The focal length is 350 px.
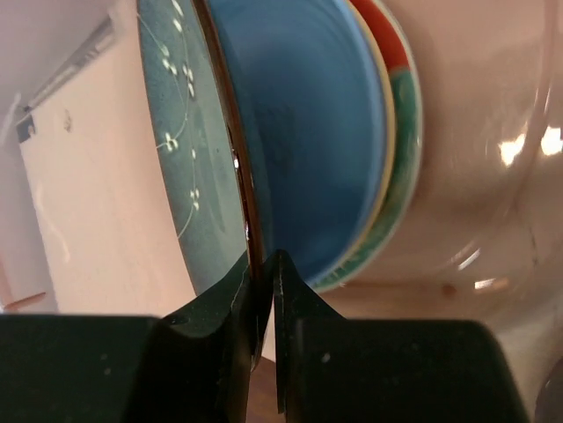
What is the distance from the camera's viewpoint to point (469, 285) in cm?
19.4

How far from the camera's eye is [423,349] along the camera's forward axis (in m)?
0.03

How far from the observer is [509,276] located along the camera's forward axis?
18.0 centimetres

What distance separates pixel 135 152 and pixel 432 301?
350 mm

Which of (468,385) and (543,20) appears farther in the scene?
(543,20)

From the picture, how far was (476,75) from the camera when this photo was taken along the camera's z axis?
0.17 meters

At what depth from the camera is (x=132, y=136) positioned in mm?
399

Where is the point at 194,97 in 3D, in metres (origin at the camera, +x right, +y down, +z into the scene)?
(-0.053, -0.073, 0.211)

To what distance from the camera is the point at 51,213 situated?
0.64 meters

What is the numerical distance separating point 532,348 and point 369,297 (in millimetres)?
93

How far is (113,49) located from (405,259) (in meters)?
0.39

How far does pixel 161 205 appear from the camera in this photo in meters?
0.39

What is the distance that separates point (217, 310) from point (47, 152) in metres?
0.67

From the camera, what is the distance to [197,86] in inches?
7.99

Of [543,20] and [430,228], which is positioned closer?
[543,20]

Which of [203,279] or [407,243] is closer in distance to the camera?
[407,243]

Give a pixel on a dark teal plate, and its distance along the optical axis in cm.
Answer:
[180, 150], 25.6 cm

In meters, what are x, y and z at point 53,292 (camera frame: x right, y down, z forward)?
(-0.498, 0.164, 0.742)

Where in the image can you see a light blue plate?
(308, 132)
